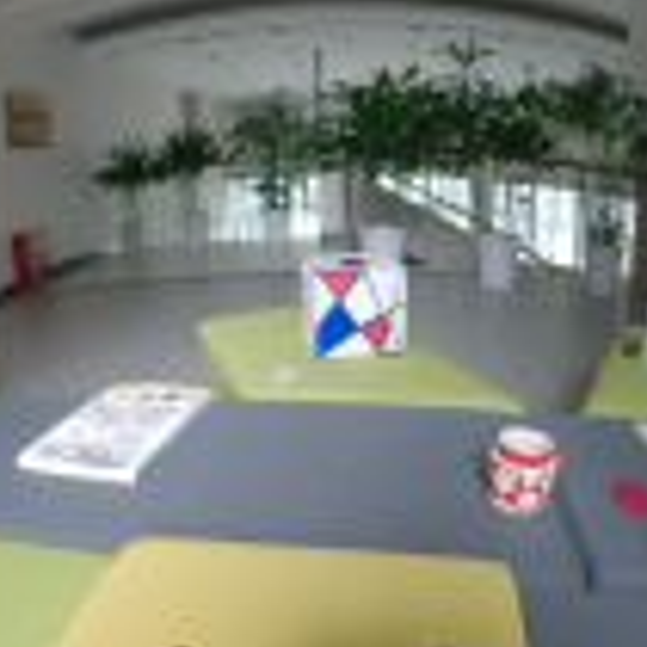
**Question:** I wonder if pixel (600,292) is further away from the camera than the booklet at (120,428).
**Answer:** Yes.

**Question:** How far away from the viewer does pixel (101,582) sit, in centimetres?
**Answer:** 48.6 cm.

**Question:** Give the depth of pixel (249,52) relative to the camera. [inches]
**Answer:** 257.2 in.

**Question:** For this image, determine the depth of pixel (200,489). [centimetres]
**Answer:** 72.5 cm.

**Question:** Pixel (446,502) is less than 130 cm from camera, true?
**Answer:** Yes.

